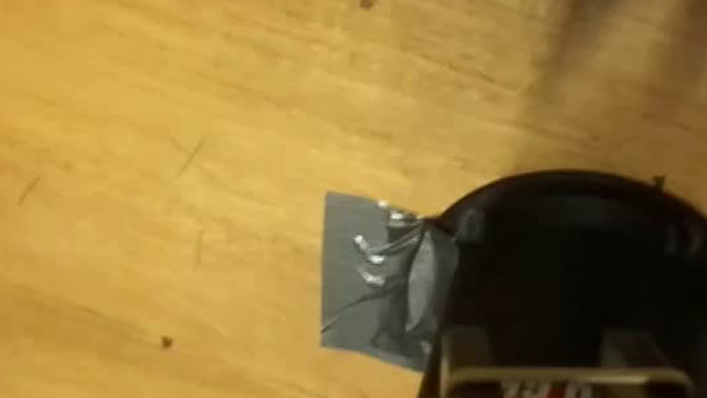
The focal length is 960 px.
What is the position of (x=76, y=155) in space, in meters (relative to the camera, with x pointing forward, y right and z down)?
(0.318, -0.090, -0.014)

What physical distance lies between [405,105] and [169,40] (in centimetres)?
7.1

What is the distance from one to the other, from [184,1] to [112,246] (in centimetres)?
10.6

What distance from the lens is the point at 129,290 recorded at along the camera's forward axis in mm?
352

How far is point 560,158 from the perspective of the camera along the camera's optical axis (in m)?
0.27

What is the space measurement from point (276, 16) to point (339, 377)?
14.3cm

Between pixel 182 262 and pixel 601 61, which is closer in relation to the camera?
pixel 601 61

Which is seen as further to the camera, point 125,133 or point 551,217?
point 125,133

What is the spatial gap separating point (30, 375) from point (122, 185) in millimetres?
128

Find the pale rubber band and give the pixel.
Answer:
[567, 375]

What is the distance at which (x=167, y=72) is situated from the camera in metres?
0.29

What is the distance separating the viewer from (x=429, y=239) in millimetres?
295

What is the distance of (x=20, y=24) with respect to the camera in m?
0.29

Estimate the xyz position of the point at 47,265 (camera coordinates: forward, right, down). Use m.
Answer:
(0.357, -0.113, 0.025)

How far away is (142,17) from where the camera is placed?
27.8 cm

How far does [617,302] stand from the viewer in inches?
9.69

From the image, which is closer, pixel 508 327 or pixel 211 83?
pixel 508 327

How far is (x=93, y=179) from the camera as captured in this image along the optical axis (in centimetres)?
32.3
